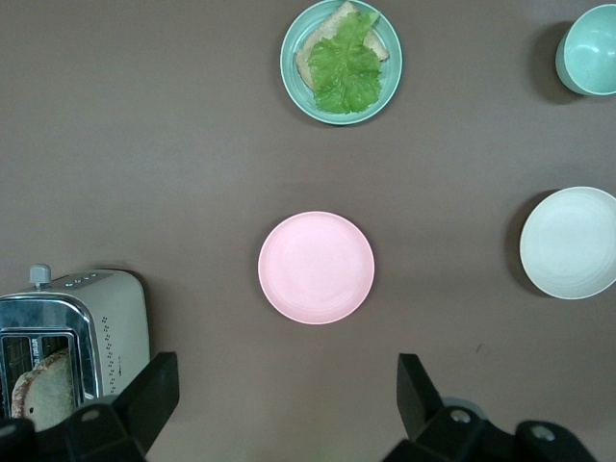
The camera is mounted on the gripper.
[INFO] point (142,316) camera depth: 65 cm
[INFO] depth of point (559,301): 67 cm
[INFO] point (446,205) depth (from camera): 65 cm
[INFO] depth at point (298,143): 64 cm
[INFO] measured depth of point (271,79): 63 cm
[INFO] lens-to-point (95,168) distance: 64 cm
